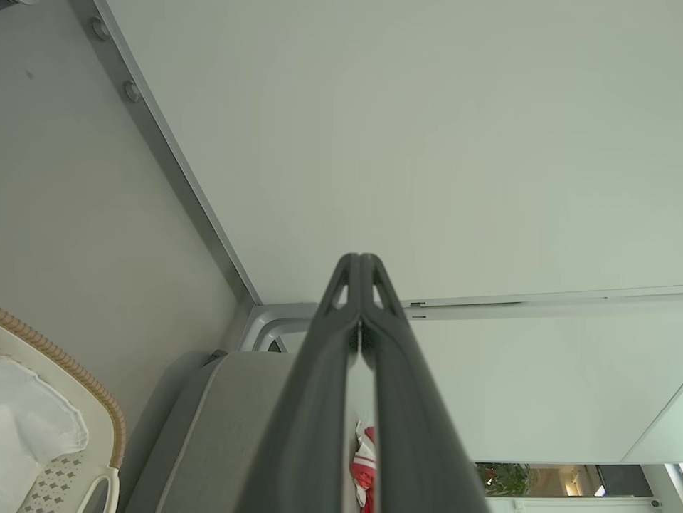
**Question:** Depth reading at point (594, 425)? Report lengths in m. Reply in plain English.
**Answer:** Along the camera's viewing axis, point (594, 425) is 1.045 m out.

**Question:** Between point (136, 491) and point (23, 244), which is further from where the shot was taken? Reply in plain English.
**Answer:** Comparing how far point (23, 244) and point (136, 491) are from the camera, the farther is point (136, 491).

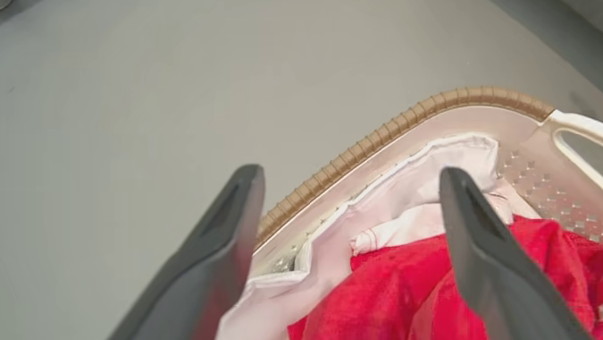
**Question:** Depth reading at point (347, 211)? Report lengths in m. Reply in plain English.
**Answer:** Along the camera's viewing axis, point (347, 211) is 0.316 m out.

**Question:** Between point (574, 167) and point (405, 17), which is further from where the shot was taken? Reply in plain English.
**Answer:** Comparing how far point (405, 17) and point (574, 167) are from the camera, the farther is point (405, 17).

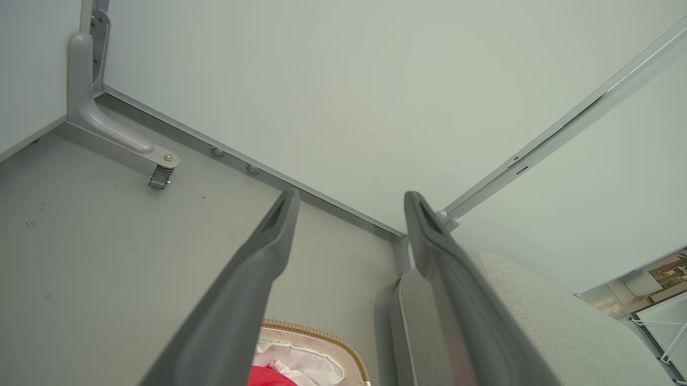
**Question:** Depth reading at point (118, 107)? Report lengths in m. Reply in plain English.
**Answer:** Along the camera's viewing axis, point (118, 107) is 0.694 m out.

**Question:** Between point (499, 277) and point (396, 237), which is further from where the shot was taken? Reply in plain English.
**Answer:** Comparing how far point (396, 237) and point (499, 277) are from the camera, the farther is point (396, 237).

